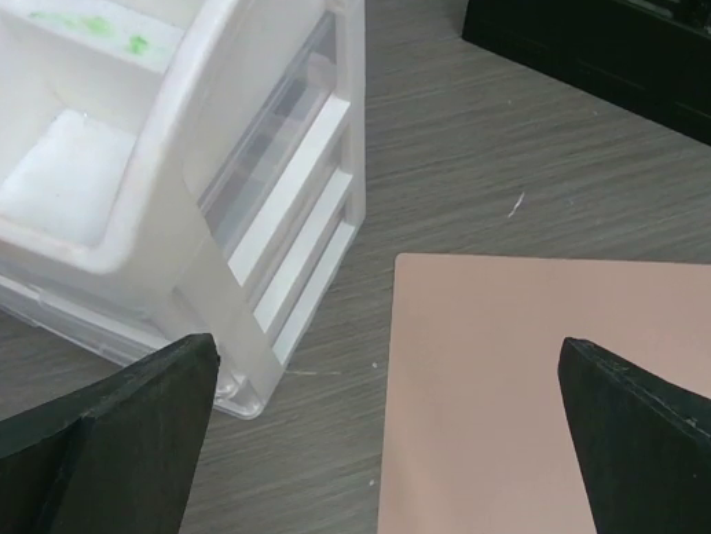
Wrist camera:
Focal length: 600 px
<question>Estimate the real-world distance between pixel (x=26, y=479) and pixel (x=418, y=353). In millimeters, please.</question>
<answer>328 mm</answer>
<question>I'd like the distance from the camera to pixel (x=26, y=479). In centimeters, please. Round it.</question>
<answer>8 cm</answer>
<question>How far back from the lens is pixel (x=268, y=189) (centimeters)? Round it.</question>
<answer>28 cm</answer>
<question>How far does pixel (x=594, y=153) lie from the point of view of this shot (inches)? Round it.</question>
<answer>18 in</answer>
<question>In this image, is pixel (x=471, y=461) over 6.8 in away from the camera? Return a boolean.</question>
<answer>true</answer>
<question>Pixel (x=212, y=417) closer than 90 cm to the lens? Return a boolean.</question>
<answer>true</answer>
